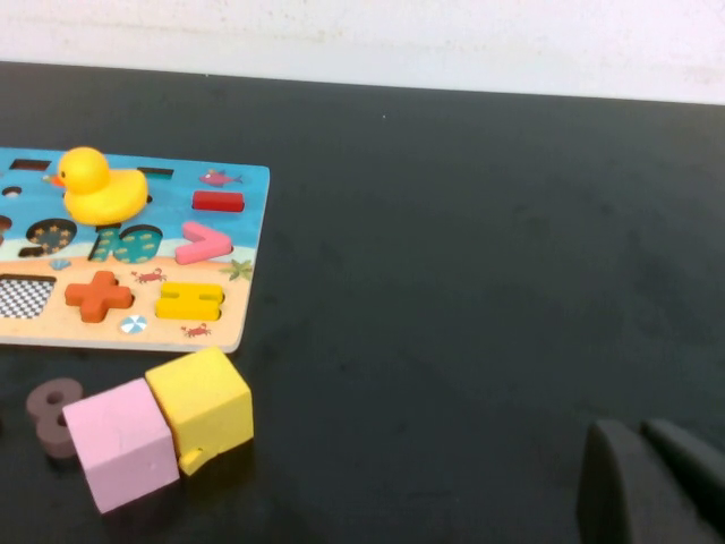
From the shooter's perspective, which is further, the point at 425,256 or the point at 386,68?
the point at 386,68

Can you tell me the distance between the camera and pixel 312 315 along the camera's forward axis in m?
0.373

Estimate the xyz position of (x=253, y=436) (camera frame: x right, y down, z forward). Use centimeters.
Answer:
(-4.6, 7.2, 31.3)

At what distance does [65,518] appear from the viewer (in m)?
0.278

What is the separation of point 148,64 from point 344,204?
0.237m

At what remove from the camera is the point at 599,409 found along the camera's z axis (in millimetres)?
341

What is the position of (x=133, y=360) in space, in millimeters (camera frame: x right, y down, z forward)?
(-109, 40, 340)

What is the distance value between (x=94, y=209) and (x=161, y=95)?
17.4 cm

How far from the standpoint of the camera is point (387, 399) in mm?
336

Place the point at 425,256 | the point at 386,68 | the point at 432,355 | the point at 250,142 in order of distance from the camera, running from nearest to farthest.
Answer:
the point at 432,355 → the point at 425,256 → the point at 250,142 → the point at 386,68

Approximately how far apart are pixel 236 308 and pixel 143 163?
0.505ft

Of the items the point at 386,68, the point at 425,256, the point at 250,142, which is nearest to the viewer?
the point at 425,256

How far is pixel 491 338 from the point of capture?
37.2 centimetres

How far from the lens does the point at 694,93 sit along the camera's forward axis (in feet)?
1.973

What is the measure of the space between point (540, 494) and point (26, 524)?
0.215 metres

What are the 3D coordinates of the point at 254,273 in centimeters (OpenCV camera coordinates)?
(-5.7, -0.4, 39.5)

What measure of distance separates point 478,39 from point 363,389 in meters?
0.349

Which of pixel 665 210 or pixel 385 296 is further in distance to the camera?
pixel 665 210

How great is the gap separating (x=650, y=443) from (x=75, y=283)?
1.076ft

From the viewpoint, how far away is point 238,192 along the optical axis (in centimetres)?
44.7

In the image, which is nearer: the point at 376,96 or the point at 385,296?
the point at 385,296

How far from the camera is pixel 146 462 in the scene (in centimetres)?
27.5

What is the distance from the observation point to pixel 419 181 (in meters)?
0.478
